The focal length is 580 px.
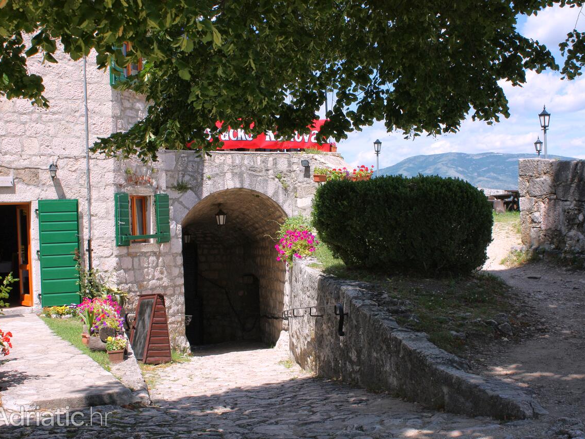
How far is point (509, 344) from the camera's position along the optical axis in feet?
21.0

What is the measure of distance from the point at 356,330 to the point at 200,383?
281cm

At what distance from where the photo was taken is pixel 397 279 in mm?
8416

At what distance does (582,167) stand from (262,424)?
24.5ft

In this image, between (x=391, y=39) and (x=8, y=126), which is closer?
(x=391, y=39)

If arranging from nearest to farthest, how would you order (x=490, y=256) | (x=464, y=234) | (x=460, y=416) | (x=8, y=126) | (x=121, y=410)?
(x=460, y=416)
(x=121, y=410)
(x=464, y=234)
(x=8, y=126)
(x=490, y=256)

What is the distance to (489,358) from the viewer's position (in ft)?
19.6

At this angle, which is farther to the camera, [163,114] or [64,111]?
[64,111]

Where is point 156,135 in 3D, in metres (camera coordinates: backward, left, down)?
(-6.59, 1.54, -0.95)

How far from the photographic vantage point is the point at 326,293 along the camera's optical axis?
874cm

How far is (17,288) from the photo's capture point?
37.0 feet

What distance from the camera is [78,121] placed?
410 inches

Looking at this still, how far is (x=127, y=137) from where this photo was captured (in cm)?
681

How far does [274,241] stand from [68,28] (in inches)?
408

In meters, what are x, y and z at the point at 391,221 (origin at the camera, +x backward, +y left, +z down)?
(-8.39, -1.42, 0.03)

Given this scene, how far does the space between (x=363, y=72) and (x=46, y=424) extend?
474cm

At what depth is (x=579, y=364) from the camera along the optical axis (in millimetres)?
5513

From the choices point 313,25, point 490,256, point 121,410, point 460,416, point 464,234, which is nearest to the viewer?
point 460,416

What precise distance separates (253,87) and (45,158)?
6.37m

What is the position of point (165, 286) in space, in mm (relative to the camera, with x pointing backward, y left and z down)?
(-11718, 2560, 1347)

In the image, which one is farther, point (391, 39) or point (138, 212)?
point (138, 212)

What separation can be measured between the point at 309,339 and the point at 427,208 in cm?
316

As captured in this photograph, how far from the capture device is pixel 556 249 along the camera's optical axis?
1025cm
